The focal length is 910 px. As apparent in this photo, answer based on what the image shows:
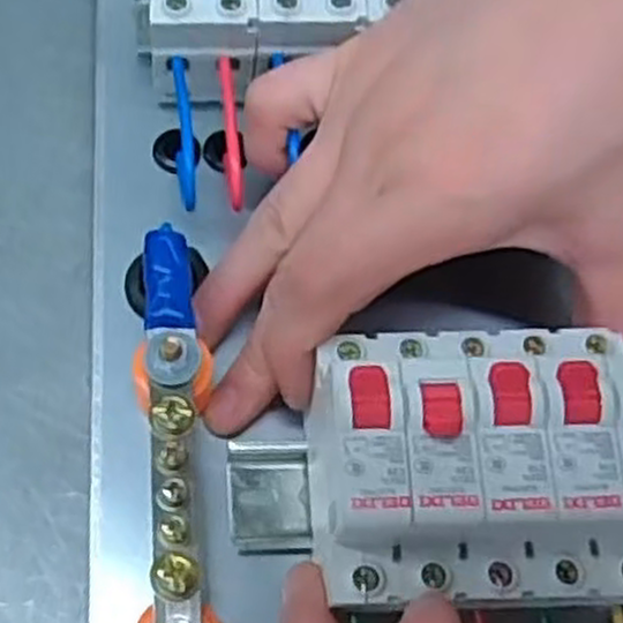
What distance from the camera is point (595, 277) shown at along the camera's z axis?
288mm

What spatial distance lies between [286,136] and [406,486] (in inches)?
5.06

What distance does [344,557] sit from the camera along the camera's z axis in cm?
24.2

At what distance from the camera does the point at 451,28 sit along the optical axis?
11.02 inches

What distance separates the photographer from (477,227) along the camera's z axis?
0.864 ft

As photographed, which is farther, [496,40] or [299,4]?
[299,4]

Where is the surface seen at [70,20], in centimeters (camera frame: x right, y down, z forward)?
(-10.1, -12.0, 38.8)

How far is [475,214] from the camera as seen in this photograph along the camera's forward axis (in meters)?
0.261

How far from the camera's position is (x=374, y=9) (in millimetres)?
321

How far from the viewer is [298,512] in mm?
287

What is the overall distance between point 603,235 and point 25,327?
195 millimetres

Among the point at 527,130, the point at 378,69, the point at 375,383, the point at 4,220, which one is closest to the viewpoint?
the point at 375,383

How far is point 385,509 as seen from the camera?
0.224 m

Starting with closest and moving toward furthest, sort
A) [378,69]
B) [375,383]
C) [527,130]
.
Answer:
[375,383]
[527,130]
[378,69]

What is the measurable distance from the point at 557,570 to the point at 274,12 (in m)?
0.197

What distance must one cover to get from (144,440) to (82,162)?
0.122 m

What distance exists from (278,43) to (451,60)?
0.239 ft

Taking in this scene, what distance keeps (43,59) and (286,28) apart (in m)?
0.119

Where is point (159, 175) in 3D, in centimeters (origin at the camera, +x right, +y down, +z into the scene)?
(-5.6, -4.9, 33.7)

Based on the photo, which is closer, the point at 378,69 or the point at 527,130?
the point at 527,130

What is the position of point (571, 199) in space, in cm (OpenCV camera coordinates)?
(7.2, -3.0, 27.1)

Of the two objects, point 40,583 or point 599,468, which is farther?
point 40,583

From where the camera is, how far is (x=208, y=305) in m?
0.298
